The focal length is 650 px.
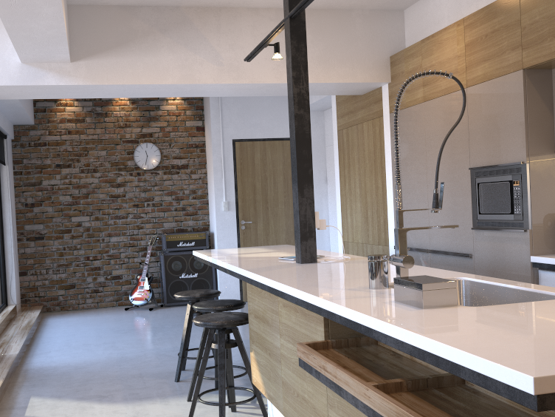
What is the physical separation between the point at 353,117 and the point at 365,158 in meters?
0.49

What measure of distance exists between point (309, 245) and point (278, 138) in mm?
5034

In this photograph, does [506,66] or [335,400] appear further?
[506,66]

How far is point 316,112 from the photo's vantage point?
8838 mm

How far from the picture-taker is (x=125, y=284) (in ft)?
28.1

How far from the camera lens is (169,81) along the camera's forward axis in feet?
17.0

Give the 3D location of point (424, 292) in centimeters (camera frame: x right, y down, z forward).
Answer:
(46, 26, 207)

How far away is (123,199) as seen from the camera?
8572 mm

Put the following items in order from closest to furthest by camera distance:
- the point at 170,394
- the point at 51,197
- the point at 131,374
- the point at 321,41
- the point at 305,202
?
the point at 305,202
the point at 170,394
the point at 131,374
the point at 321,41
the point at 51,197

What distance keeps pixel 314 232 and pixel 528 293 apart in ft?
5.09

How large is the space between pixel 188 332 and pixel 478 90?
8.67 ft

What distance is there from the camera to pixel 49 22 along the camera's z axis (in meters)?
3.91

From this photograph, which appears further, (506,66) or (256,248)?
(256,248)

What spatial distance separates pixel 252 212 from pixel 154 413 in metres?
4.75

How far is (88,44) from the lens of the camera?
5010 mm

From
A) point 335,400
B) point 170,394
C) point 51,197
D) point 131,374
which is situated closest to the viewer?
point 335,400

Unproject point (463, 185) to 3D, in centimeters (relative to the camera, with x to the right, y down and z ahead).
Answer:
(131, -16, 471)

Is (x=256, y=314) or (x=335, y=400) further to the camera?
(x=256, y=314)

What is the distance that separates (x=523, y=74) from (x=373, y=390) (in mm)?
2890

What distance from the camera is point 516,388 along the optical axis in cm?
133

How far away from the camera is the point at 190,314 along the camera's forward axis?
15.8ft

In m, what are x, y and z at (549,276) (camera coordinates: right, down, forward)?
(1.60, 0.40, 3.96)

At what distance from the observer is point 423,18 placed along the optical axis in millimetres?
5427
